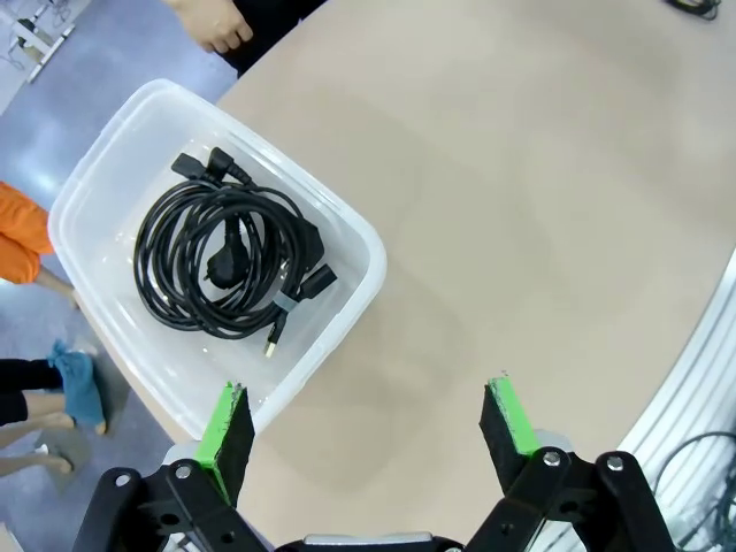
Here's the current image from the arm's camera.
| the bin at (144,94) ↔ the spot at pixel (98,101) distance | 1943 mm. |
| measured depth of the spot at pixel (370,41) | 453 mm. |
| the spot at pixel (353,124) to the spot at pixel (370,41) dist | 125 mm. |
